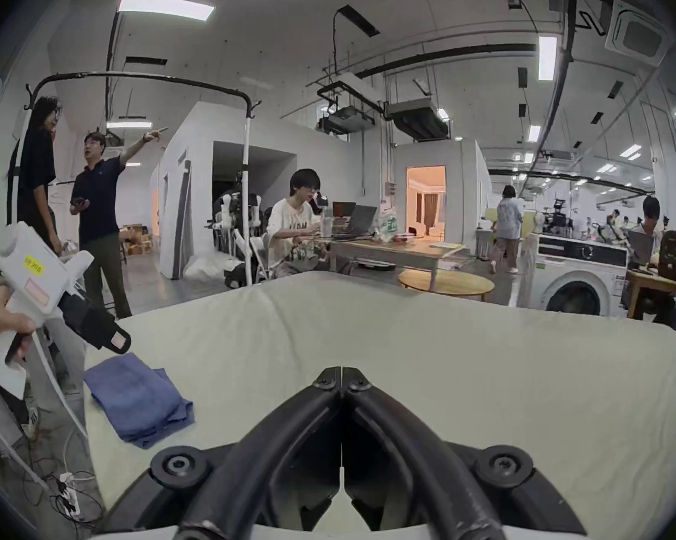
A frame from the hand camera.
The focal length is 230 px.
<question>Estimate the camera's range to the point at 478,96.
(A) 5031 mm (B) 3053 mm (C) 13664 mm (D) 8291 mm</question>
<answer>(A)</answer>
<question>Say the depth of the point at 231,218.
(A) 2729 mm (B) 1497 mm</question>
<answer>(A)</answer>
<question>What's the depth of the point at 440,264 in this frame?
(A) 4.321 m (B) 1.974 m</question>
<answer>(A)</answer>
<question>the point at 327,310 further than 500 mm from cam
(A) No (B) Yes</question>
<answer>(B)</answer>
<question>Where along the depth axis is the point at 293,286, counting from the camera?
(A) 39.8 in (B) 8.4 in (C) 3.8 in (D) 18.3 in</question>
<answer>(A)</answer>
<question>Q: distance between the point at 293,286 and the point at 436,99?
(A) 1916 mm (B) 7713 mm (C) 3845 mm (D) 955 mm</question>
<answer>(B)</answer>
